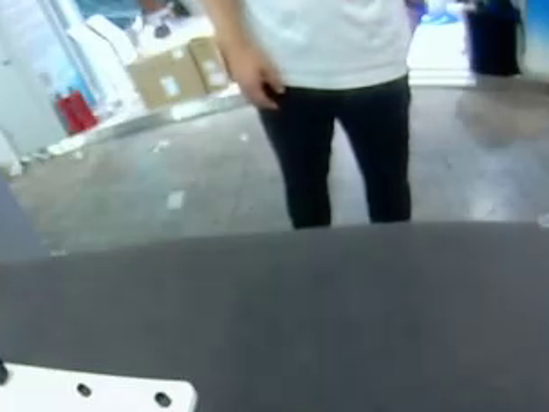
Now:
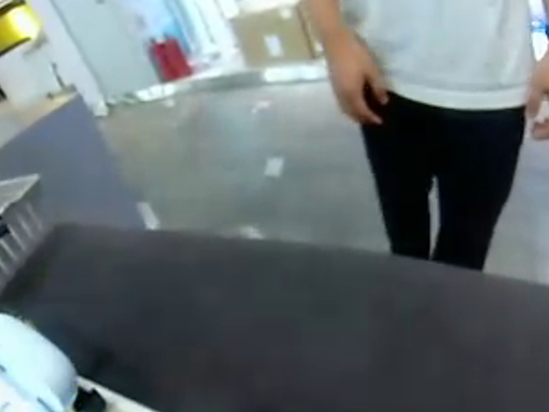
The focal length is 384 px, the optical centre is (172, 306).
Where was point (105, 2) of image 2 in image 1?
[11, 63]
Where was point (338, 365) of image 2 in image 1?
[156, 314]
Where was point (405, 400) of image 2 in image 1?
[202, 325]
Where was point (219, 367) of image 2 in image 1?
[80, 333]
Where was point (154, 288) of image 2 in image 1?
[40, 294]
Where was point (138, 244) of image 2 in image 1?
[30, 269]
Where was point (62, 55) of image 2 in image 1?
out of view
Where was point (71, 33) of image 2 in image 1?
out of view
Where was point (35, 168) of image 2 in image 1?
out of view
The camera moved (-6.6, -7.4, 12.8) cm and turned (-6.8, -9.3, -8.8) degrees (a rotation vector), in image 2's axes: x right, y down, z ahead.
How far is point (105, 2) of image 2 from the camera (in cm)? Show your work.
In image 1: (11, 63)
Lens distortion: too large to triangulate
Depth ≈ 250.6 cm
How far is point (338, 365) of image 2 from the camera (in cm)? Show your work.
In image 1: (156, 314)
Lens distortion: too large to triangulate
Depth ≈ 24.2 cm
